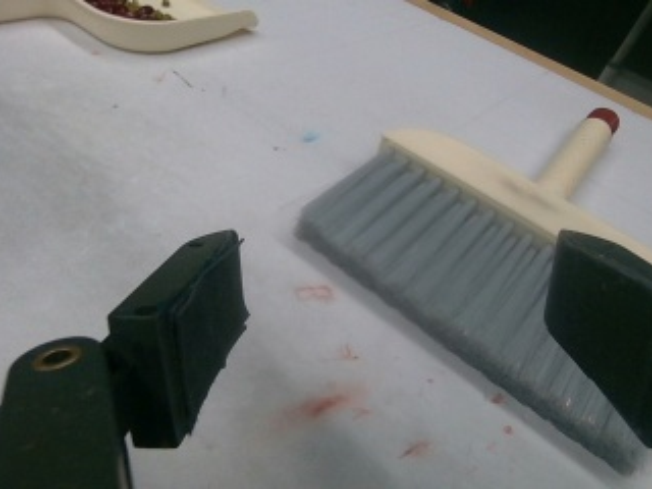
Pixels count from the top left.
Could you estimate how far pixel column 320, row 90 is from the camera (centimeters)?
28.5 centimetres

For this image, is the camera closer to pixel column 449, row 392 or not, when compared with pixel column 567, row 121? Write 1 for yes and 0 for no.
1

How far off is pixel column 567, row 121 from pixel column 471, row 388 (centimeters)?
25.5 centimetres

Distance from camera: which is greater, pixel column 265, row 161 or pixel column 471, row 388?
pixel column 265, row 161

